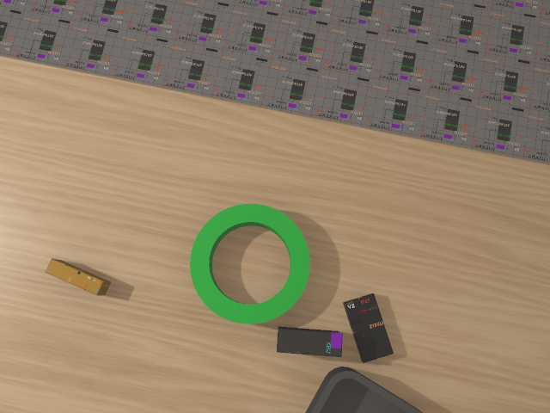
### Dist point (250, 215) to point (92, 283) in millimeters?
158

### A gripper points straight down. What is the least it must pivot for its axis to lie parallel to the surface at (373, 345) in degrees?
90

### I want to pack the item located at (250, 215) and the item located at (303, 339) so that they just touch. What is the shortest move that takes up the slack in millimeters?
9

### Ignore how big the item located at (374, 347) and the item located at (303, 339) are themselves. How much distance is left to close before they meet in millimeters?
13

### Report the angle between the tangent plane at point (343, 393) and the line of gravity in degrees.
90

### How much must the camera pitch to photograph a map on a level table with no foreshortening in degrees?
11

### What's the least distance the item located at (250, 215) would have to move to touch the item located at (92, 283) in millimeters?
80

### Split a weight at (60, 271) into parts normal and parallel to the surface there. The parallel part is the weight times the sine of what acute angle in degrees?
0

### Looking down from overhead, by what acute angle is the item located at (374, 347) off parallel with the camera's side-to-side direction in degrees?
73

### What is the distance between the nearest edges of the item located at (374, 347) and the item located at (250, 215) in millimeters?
40

